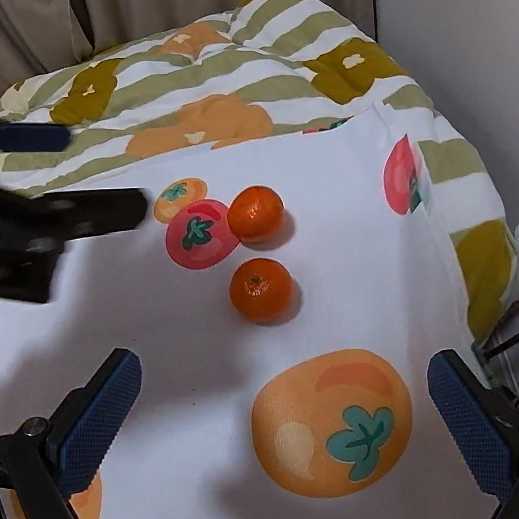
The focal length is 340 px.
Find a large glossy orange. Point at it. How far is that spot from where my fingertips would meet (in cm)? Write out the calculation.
Where the fingertips would meet: at (283, 349), depth ≈ 12.9 cm
Large glossy orange: at (260, 290), depth ≈ 18.7 cm
Forward = object depth − fingertip depth = 18.7 − 12.9 = 5.8 cm
Right of the fingertips ≈ -1.2 cm
Down from the fingertips ≈ -1.7 cm
Straight-line distance = √(forward² + right² + down²) = √(5.8² + (-1.2)² + (-1.7)²) = 6.2 cm
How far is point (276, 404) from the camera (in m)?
0.179
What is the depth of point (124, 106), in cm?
68.4
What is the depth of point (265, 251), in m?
0.235
